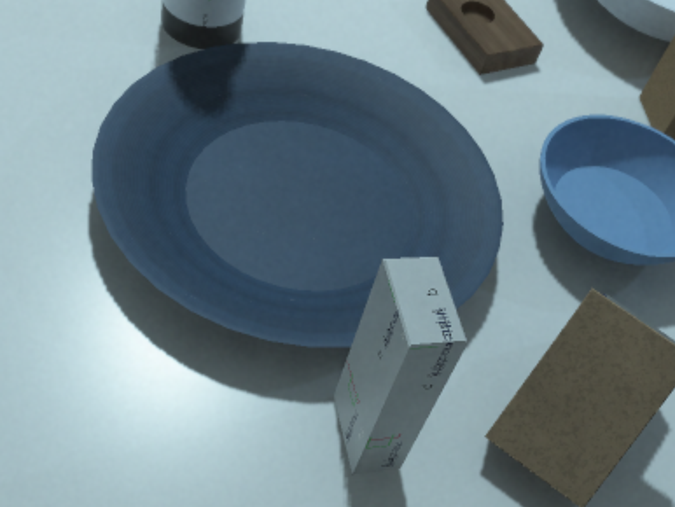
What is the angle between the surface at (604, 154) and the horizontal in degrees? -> about 50 deg
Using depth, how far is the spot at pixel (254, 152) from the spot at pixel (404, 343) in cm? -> about 19.6cm
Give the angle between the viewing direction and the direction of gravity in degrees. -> about 41 deg
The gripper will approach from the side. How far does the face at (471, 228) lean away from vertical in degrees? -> about 67 deg
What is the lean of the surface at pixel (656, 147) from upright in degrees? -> about 24 deg
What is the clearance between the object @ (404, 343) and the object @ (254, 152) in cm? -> about 1.1cm
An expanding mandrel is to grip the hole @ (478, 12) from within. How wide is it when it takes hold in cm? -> about 2.2cm
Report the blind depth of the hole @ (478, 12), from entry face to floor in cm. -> about 0.6cm
